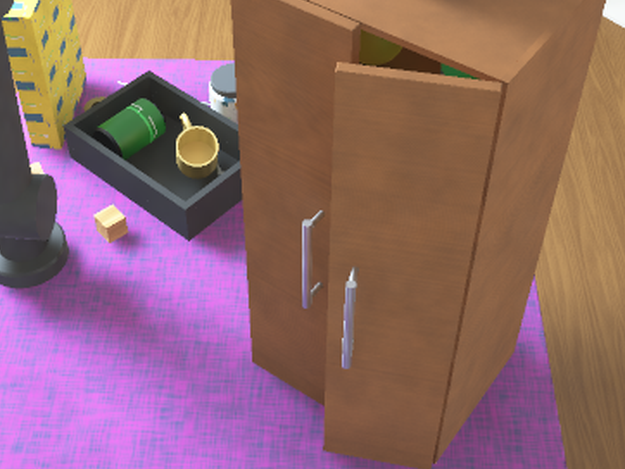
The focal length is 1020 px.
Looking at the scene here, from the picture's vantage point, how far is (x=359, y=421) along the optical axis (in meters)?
1.322

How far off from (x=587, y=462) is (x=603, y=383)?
207 mm

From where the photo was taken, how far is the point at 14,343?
4.959 feet

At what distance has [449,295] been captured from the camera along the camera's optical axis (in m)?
1.101

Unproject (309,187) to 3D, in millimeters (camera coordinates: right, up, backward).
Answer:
(-3, 53, -1137)

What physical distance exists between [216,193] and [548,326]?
1043 millimetres

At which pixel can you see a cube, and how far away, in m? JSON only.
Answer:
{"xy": [111, 223], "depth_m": 1.626}

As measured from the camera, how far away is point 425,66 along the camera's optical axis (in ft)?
3.831

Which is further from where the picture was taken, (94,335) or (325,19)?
(94,335)

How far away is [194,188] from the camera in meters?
1.727

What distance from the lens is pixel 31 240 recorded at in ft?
5.089

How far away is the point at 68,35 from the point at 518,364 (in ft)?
3.145

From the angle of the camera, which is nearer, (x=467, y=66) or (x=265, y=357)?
(x=467, y=66)

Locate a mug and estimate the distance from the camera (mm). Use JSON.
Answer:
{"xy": [195, 150], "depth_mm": 1750}

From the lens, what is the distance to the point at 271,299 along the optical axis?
1.343 meters

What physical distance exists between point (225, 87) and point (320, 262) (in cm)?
59.9

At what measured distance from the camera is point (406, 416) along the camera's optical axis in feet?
4.237

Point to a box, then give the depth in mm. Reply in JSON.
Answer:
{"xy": [45, 47], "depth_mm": 1666}

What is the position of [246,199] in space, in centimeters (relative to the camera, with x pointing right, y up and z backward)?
(-8.1, 4.3, -123.0)
